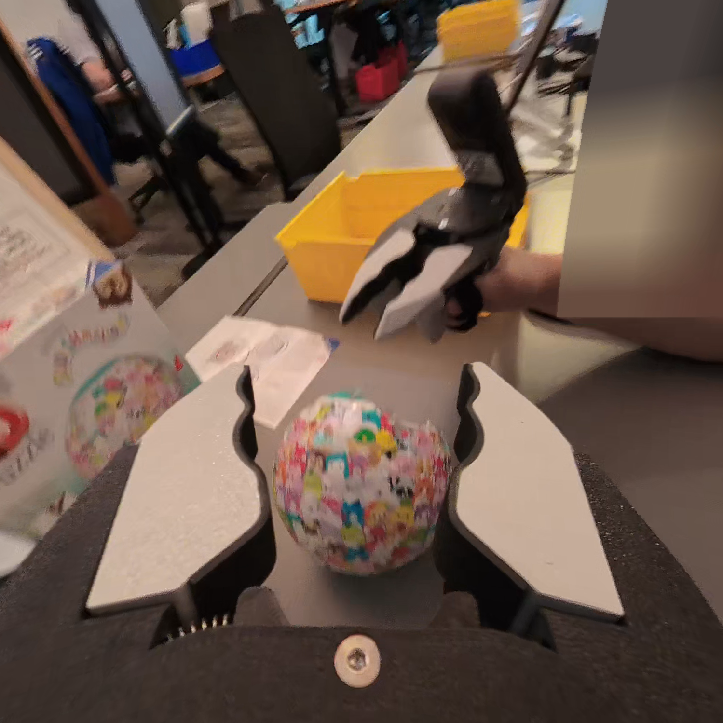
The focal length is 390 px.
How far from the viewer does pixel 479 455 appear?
0.086 meters

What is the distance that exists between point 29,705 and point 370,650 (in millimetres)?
43

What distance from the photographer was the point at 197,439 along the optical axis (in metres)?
0.089

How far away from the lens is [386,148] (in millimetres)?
1116

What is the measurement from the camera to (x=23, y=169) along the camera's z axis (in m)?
0.376

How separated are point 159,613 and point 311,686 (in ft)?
0.087

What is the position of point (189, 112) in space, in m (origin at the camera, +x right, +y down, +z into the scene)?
(-0.411, -0.591, 0.985)

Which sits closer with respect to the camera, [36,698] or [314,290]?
[36,698]

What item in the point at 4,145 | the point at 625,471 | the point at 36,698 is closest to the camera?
the point at 36,698

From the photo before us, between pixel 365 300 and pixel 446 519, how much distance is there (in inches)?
9.59

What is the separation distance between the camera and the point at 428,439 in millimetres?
244

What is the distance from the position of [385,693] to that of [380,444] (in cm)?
18.5

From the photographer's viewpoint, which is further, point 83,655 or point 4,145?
point 4,145

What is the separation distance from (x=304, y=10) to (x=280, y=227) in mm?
3879

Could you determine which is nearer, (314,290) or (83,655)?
(83,655)

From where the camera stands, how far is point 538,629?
0.188 feet

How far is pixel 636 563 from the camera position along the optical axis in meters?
0.063

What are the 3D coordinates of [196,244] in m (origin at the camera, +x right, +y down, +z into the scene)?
(-1.075, -0.747, 2.615)

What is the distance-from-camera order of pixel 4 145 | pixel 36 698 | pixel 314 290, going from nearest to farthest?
pixel 36 698 < pixel 4 145 < pixel 314 290

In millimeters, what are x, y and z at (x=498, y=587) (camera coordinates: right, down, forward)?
(23, 38, 62)

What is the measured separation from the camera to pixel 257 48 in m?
1.283

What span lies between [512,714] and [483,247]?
0.276 m

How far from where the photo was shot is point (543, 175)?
817 mm
